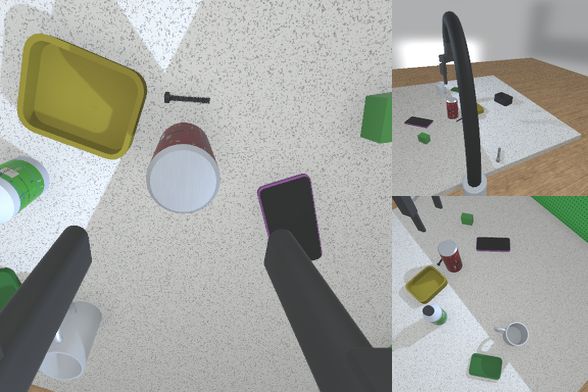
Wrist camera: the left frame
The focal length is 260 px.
Prompt: Quick check: fingertips to the can at (183, 170), along the approach axis, how far in cm?
Response: ~11.5cm

Prompt: Before approaching the mug at (73, 342), how far must I move horizontally and vertically to be lined up in cm?
Response: left 16.4cm, down 29.3cm

Prompt: Can you tell me how I should move the hand, sideways, vertically and forward or back, to get to the bolt at (185, 98) in cm?
Response: right 0.5cm, up 4.8cm, forward 22.7cm

Prompt: Which direction and how far sideways to align the fingertips with the phone at (292, 211) in cm?
Response: right 15.8cm

Prompt: Which way should you move, and how far in each direction, so you point directly at the tray at (79, 97) in cm?
Response: left 12.2cm, up 4.9cm

Prompt: How far off are the gripper fingertips from the block at (387, 116) in cm?
Response: ~30.1cm

